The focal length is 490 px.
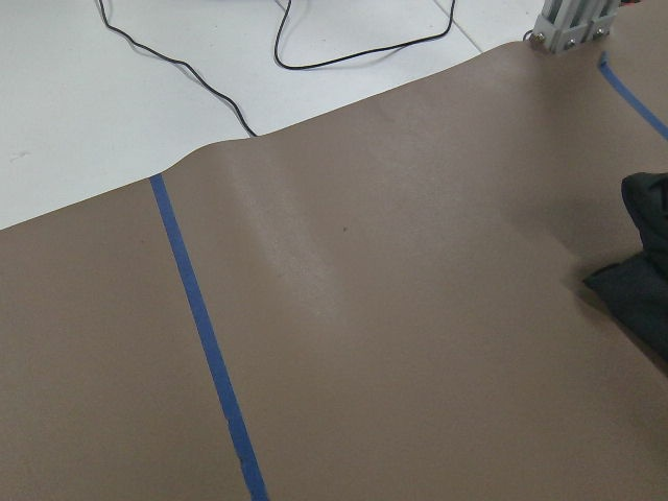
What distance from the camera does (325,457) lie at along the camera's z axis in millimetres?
291

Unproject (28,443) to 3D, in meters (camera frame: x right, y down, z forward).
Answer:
(-0.193, 0.120, 0.304)

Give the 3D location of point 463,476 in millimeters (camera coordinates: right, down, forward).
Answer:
(75, 130, 281)

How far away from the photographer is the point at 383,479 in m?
0.283

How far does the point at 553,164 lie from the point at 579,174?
2.1cm

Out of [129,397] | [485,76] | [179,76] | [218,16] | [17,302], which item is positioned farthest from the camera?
[218,16]

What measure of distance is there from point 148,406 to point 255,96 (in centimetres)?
40.3

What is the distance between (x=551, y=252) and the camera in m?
0.350

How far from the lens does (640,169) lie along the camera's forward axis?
0.380m

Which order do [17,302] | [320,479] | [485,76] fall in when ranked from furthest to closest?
1. [485,76]
2. [17,302]
3. [320,479]

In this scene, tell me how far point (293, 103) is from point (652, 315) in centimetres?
43.0

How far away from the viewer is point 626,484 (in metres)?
0.275

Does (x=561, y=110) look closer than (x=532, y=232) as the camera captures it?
No

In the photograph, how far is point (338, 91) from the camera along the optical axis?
589mm

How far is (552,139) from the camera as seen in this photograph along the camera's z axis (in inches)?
15.73

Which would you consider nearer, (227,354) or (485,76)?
(227,354)

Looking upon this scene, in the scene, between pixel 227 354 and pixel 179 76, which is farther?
pixel 179 76

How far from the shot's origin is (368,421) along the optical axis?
0.299 metres

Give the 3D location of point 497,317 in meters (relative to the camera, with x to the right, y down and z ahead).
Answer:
(0.110, 0.043, 0.328)

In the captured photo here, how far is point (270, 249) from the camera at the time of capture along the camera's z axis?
36.3 centimetres

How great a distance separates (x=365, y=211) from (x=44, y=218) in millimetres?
256

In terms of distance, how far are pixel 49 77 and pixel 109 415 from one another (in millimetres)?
509

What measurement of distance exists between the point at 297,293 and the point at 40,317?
185 mm
